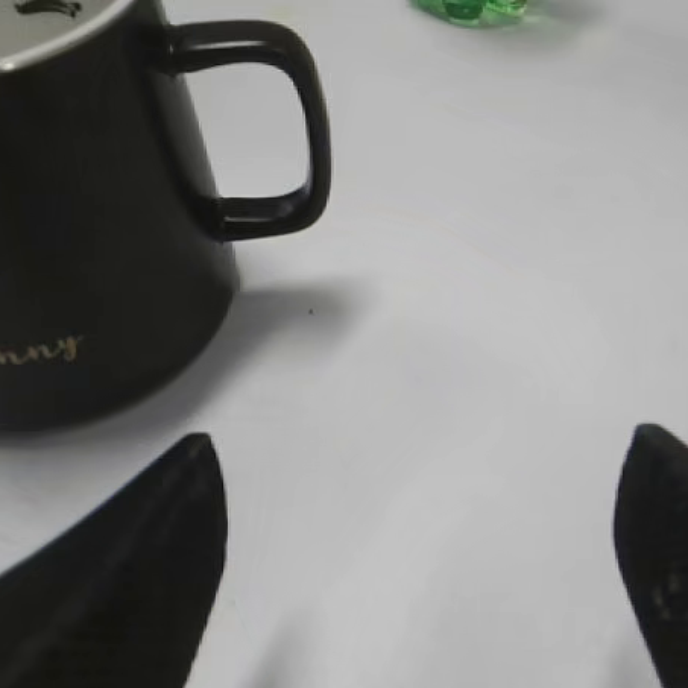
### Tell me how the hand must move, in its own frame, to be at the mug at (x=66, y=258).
left by 7.1 cm, up by 2.6 cm, forward by 4.5 cm

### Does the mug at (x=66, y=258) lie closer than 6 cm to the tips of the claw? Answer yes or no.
no

